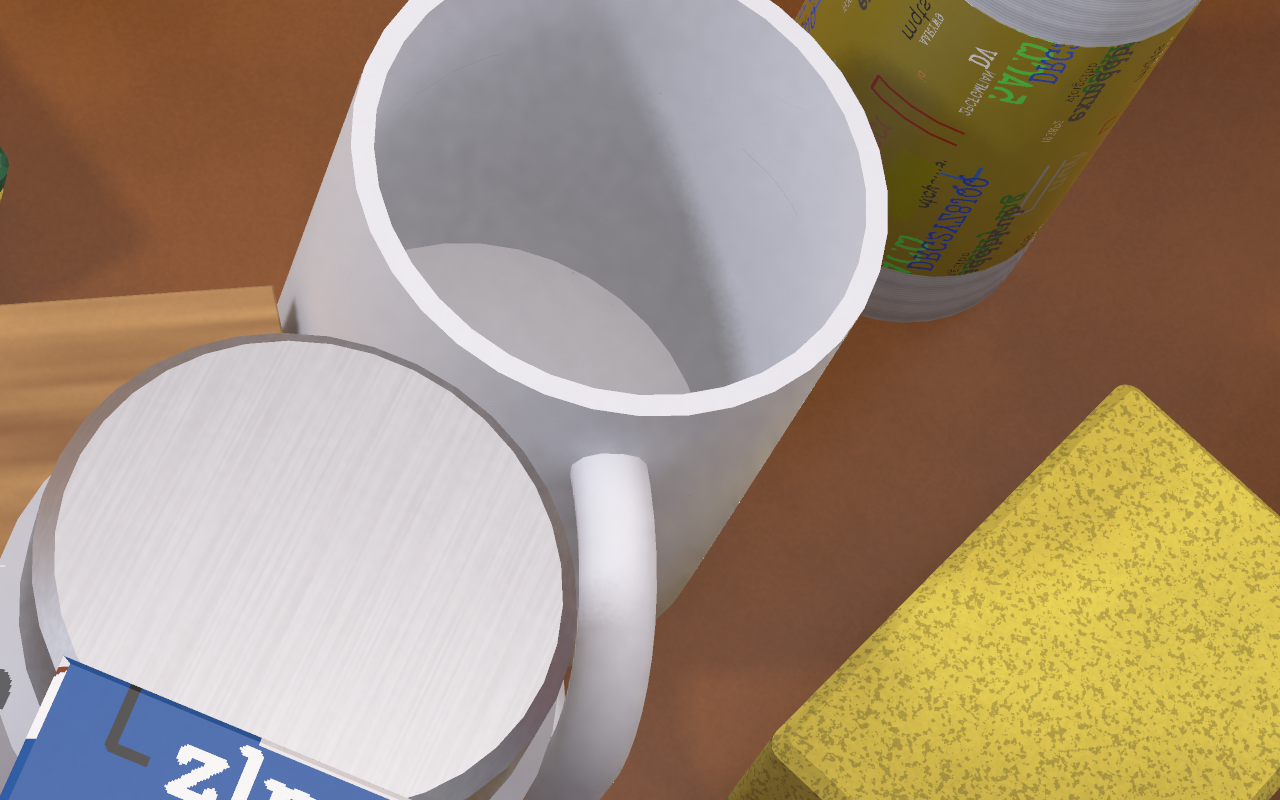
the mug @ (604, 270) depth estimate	0.579 m
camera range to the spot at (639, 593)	0.483 m
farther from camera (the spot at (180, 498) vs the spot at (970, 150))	the spot at (970, 150)
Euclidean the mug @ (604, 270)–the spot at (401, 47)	0.087 m
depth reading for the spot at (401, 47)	0.500 m
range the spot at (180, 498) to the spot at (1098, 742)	0.184 m
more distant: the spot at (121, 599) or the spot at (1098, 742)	the spot at (1098, 742)
